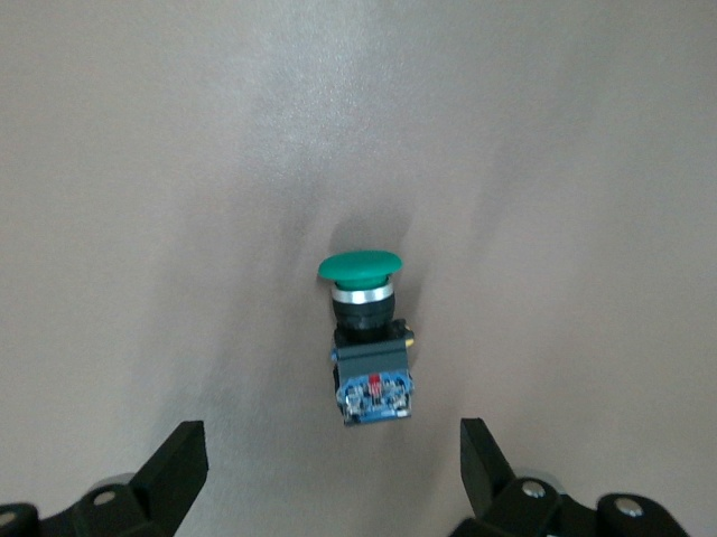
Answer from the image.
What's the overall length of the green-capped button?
0.036 meters

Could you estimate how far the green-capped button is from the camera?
0.192 meters

